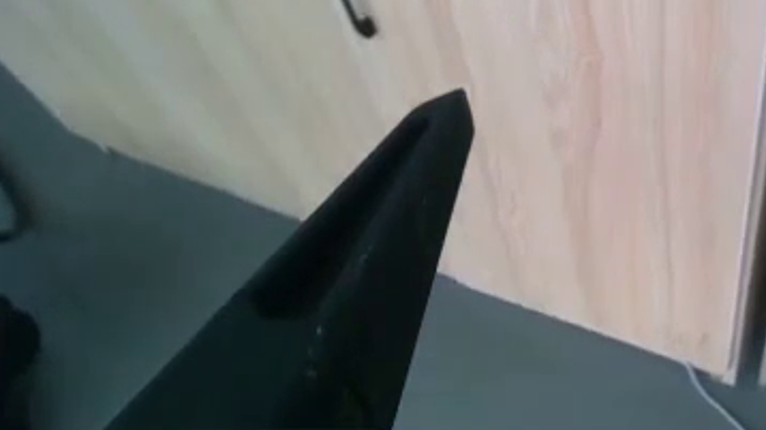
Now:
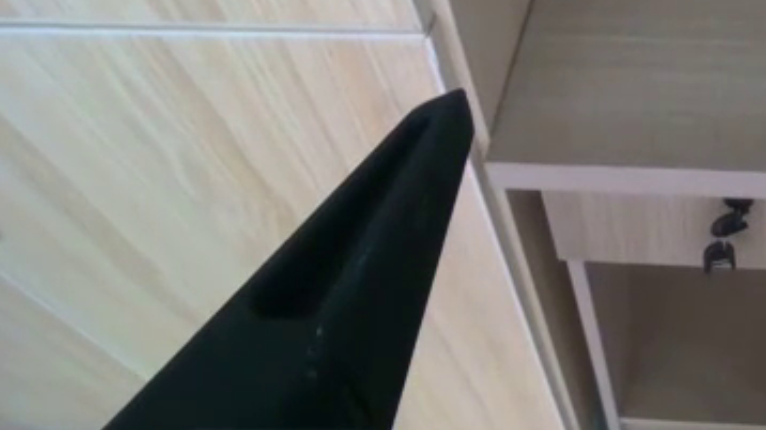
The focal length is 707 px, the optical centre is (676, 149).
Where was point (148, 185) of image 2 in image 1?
[503, 13]
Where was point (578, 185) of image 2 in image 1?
out of view
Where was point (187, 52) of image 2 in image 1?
out of view
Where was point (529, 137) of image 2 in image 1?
out of view
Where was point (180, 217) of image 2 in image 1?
[513, 47]
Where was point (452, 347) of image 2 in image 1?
[672, 225]
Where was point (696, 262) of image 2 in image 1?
out of view
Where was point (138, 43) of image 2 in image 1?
out of view
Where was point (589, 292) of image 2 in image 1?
out of view
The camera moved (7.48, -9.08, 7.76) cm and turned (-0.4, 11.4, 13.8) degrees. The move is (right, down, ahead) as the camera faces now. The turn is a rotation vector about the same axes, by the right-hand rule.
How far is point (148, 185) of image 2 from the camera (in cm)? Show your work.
Match in image 1: (503, 13)
Lens distortion: small
Without the rotation = (503, 13) rotated by (0.4, -11.4, -13.8) degrees = (314, 64)
Shift in x = 314 − 148 = 166 px
Pixels from centre = 314 − 676 = -362 px
Depth = (focal length × move right − pixels from centre × move ahead) ÷ shift = (707 × 7.48 − (-362) × 7.76) ÷ 166 = (5288.36 − (-2809.12)) ÷ 166 = 8097.48 ÷ 166 = 48.8 cm
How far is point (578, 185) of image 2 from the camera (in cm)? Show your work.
Match in image 1: out of view, so can't triangulate
Estimated depth ≈ 45.8 cm
